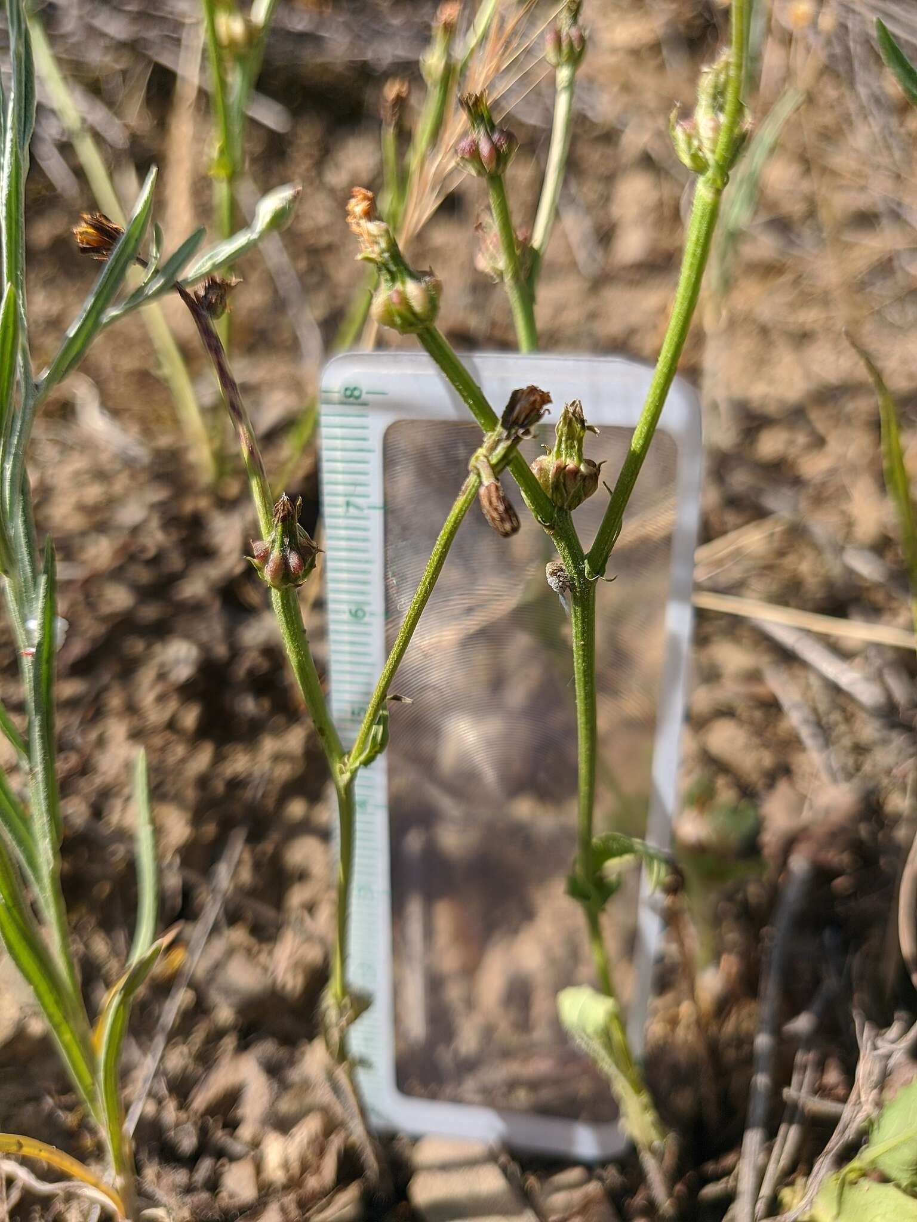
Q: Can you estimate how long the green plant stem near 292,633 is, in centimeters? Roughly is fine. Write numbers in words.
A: Seven centimetres
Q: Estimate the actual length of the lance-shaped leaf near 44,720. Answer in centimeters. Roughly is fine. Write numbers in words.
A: Three centimetres
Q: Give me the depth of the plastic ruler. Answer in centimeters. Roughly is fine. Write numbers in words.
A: Seventeen centimetres
